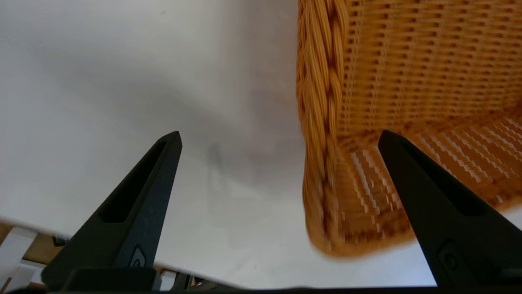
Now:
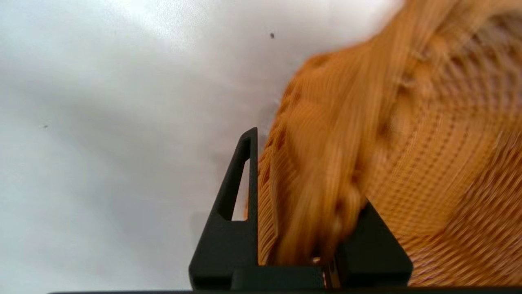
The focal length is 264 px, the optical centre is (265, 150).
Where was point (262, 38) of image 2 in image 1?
out of view
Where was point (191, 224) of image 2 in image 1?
[259, 118]
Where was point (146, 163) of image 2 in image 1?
[233, 53]
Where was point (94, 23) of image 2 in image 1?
out of view
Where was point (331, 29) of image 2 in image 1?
out of view
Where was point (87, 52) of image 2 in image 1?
out of view
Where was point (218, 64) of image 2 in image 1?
out of view
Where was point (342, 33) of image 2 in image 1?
out of view
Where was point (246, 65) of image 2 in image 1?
out of view
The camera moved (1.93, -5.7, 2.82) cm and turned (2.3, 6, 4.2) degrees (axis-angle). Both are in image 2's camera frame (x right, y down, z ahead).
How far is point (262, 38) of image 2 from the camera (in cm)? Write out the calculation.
In image 1: out of view, so can't triangulate
Depth ~ 13.3 cm
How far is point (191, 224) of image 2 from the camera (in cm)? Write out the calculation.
In image 1: (259, 118)
Lens distortion: small
With the camera's turn undone = (259, 118) rotated by (-2.3, -6, -4.2) degrees = (229, 130)
Shift in y = 130 - 224 = -94 px
Pixels from centre = 130 - 150 = -20 px
Depth = (focal length * move down - pixels from centre * move ahead) / shift = (264 * (-5.7) - (-20) * 2.82) / (-94) = (-1504.8 - (-56.4)) / (-94) = -1448.4 / (-94) = 15.4 cm
